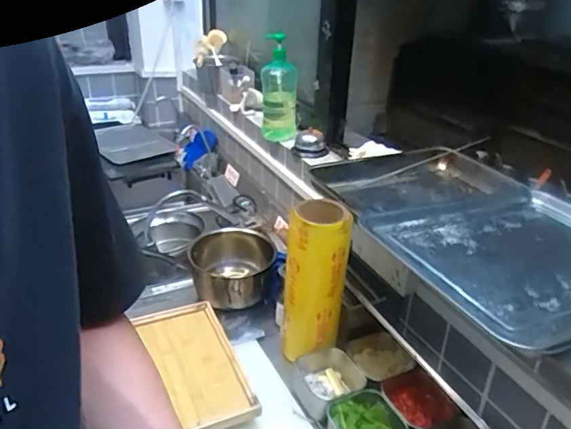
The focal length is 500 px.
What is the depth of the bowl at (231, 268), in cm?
108.7
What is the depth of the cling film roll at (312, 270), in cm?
88.9
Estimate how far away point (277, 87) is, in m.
1.27
